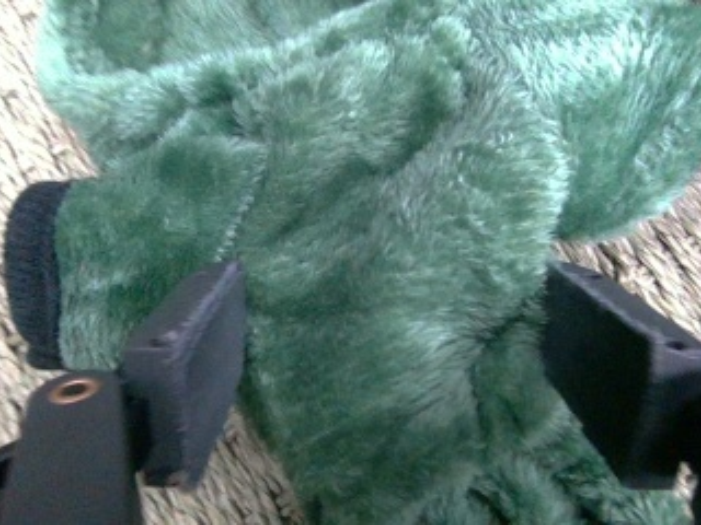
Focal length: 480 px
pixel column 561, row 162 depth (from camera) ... 3.3 in.
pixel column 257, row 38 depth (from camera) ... 5.6 in.
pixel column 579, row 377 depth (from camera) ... 3.1 in.
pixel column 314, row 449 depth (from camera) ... 3.8 in.
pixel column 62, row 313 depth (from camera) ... 3.6 in.
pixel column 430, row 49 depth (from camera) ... 3.9 in.
